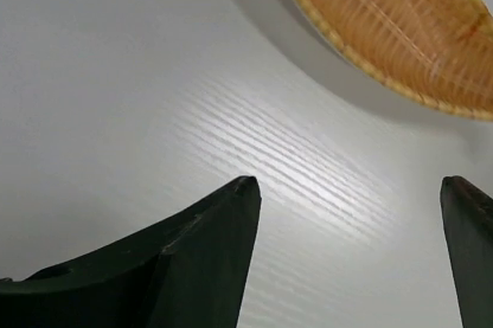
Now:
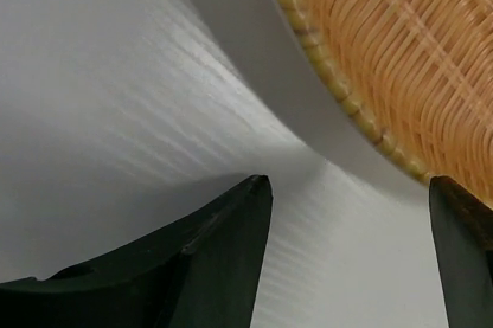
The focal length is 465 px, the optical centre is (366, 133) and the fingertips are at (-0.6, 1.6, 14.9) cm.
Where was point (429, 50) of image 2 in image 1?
[375, 13]
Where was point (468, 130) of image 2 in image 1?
[411, 66]
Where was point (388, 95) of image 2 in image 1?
[351, 38]
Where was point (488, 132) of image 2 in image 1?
[427, 68]
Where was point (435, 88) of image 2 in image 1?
[382, 37]
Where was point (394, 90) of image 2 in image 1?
[354, 35]
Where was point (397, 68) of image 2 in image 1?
[355, 23]
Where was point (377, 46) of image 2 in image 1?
[339, 9]
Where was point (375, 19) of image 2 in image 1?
out of view
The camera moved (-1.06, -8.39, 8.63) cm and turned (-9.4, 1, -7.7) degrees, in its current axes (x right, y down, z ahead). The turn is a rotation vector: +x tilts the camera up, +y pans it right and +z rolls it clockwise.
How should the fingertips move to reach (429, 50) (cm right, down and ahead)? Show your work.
Same point in image 1: (375, 13)
Lens distortion: small
Corrected for the turn = (375, 13) rotated by (9.4, -1, 7.7) degrees = (389, -71)
Disparity in y = -71 - 50 = -121 px
Pixels from centre = -71 - 133 = -204 px
Depth = (focal length * move down - pixels from centre * move ahead) / disparity = (465 * (-8.39) - (-204) * 8.63) / (-121) = (-3901.35 - (-1760.52)) / (-121) = -2140.83 / (-121) = 17.7 cm
Right of the camera = (x - centre x) * depth / focal length = (429 - 366) * 17.7 / 465 = 2.4 cm
Down from the camera = (y - centre y) * depth / focal length = (50 - 133) * 17.7 / 465 = -3.2 cm
From the fingertips = (right, down, depth) - fingertips = (2.4, -3.2, 17.7) - (-0.6, 1.6, 14.9) = (3.0, -4.8, 2.8) cm
Between the fingers? no
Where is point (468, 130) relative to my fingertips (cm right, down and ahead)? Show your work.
Same point in image 1: (411, 66)
Lens distortion: small
Corrected for the turn = (411, 66) rotated by (9.4, -1, 7.7) degrees = (418, -8)
Disparity in y = -8 - 130 = -138 px
Pixels from centre = -8 - 133 = -141 px
Depth = (focal length * move down - pixels from centre * move ahead) / disparity = (465 * (-8.39) - (-141) * 8.63) / (-138) = (-3901.35 - (-1216.83)) / (-138) = -2684.52 / (-138) = 19.5 cm
Right of the camera = (x - centre x) * depth / focal length = (468 - 366) * 19.5 / 465 = 4.3 cm
Down from the camera = (y - centre y) * depth / focal length = (130 - 133) * 19.5 / 465 = -0.1 cm
From the fingertips = (right, down, depth) - fingertips = (4.3, -0.1, 19.5) - (-0.6, 1.6, 14.9) = (4.9, -1.7, 4.6) cm
Between the fingers? no
